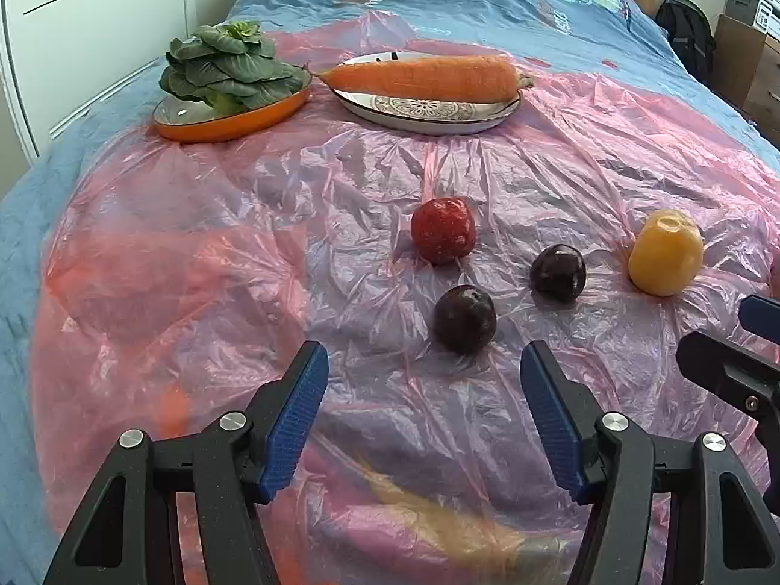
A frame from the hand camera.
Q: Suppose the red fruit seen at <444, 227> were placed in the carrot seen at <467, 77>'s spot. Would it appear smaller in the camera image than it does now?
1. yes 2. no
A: 1. yes
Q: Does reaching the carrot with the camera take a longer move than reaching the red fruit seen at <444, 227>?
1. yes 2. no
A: 1. yes
